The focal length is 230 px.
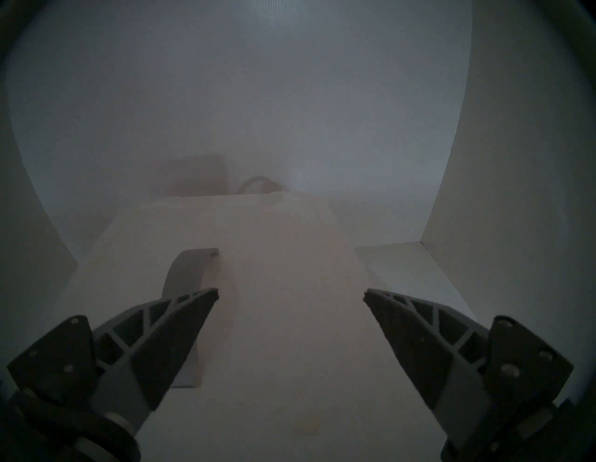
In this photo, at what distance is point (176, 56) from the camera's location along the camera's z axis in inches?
12.31

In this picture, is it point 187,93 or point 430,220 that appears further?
point 430,220

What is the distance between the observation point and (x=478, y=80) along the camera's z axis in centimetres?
33.4

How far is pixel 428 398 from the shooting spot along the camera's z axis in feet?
0.205

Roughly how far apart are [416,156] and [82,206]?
2.457ft

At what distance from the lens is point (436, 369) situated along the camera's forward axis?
62 mm

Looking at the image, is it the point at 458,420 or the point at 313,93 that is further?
the point at 313,93

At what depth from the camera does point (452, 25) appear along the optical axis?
0.299 meters

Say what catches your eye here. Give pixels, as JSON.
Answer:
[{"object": "grey strap handle", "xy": [191, 268]}, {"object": "lid", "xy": [290, 242]}]

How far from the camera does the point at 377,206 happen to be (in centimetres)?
52.1

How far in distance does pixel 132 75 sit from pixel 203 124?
147mm

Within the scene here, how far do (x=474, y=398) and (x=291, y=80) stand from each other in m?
0.425

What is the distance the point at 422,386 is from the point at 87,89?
1.858 feet

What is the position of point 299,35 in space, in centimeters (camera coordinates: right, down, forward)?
(0.7, -29.8, 31.5)

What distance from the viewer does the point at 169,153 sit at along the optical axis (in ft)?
1.331

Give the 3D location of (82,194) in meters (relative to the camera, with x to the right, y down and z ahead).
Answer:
(-0.471, -0.073, 0.429)

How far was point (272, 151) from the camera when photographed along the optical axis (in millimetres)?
426

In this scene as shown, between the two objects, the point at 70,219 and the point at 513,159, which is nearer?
the point at 513,159
